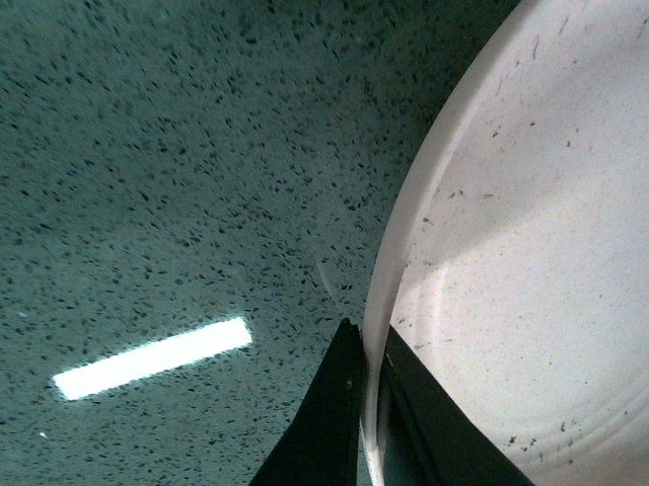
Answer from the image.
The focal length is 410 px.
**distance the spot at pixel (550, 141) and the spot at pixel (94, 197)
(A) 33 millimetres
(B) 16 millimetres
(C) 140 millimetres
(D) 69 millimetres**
C

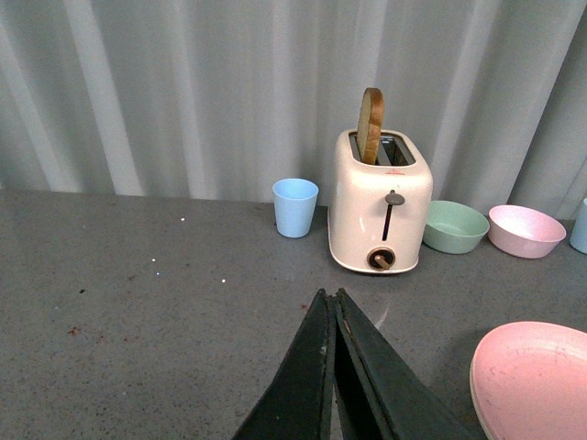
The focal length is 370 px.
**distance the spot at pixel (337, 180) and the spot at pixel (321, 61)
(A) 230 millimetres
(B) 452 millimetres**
A

